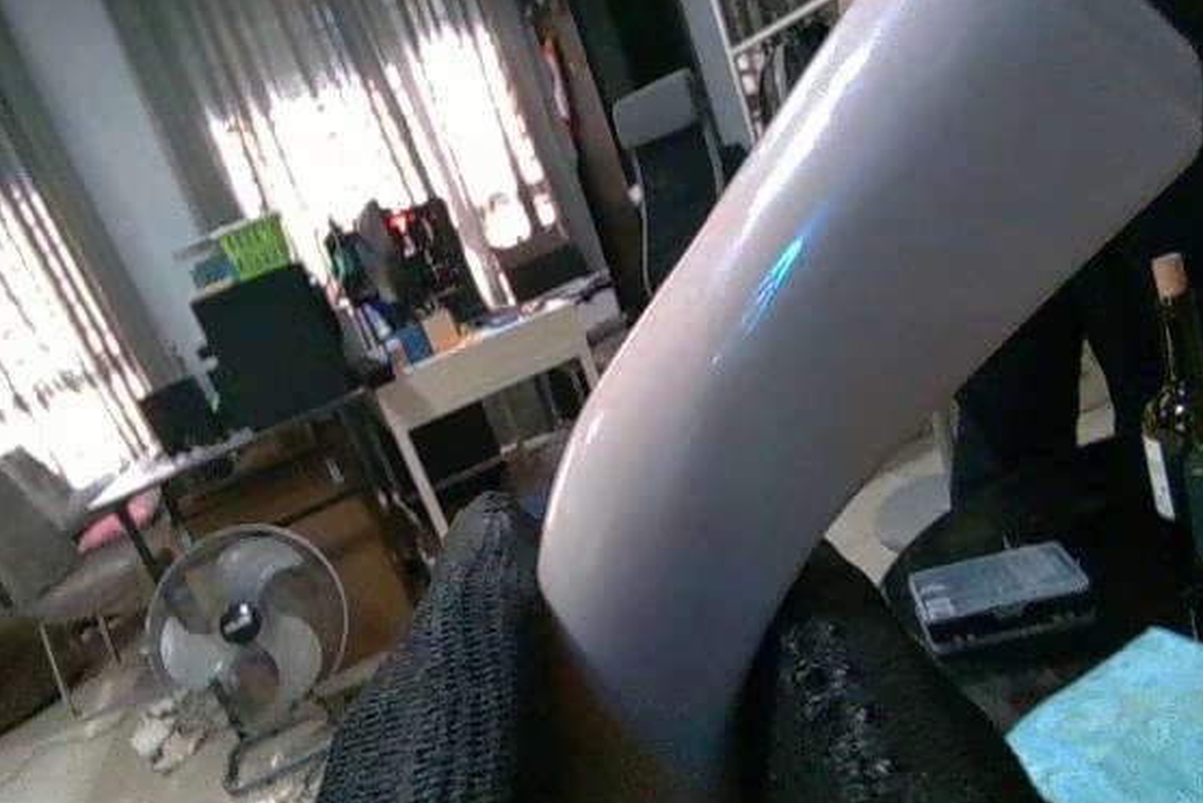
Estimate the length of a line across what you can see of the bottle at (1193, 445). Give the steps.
Physical span: about 22.9 cm
Edges: (1193, 295), (1193, 565)
Apparent span = 565 - 295 = 270 px
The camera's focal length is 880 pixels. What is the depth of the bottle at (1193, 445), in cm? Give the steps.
Distance from the camera = focal length * physical span / apparent span = 880 * 22.9 / 270 = 74.6 cm
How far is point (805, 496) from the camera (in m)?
0.07
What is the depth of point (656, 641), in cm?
7.1
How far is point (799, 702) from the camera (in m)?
0.07
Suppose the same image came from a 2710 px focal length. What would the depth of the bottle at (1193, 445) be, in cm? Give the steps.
Distance from the camera = focal length * physical span / apparent span = 2710 * 22.9 / 270 = 229.8 cm
